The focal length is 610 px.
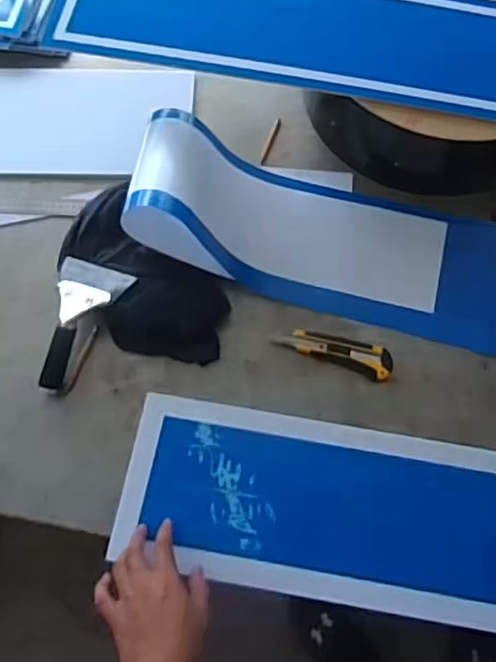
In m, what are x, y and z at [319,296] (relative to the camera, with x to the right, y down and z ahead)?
(0.103, -0.053, 0.858)

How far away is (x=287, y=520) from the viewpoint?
109.3cm

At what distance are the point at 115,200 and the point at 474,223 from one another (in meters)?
0.523

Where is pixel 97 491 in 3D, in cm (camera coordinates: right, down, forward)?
(-18.6, 19.3, 82.3)

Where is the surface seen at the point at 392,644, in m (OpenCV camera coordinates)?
(0.299, 0.620, 1.339)

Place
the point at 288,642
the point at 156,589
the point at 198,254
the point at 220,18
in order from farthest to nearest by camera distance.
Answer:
1. the point at 288,642
2. the point at 220,18
3. the point at 198,254
4. the point at 156,589

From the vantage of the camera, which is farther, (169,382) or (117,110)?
(117,110)

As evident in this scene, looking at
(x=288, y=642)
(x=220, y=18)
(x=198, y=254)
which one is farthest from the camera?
(x=288, y=642)

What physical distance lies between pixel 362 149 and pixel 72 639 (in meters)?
1.196

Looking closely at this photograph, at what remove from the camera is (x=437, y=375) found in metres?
0.829

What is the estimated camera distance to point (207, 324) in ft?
2.786

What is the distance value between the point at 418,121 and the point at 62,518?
67.7 centimetres

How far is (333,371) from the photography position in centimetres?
83.7

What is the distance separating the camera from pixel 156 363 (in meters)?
0.854

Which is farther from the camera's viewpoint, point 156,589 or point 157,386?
point 157,386

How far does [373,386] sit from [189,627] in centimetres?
35.0

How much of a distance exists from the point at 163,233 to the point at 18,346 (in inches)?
10.10

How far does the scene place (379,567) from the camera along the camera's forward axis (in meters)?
1.064

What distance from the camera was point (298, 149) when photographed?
937 millimetres

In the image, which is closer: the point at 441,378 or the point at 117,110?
the point at 441,378

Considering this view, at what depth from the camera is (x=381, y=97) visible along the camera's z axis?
761mm

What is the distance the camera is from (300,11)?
2.999ft

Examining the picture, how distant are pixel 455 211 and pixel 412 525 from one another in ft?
1.690
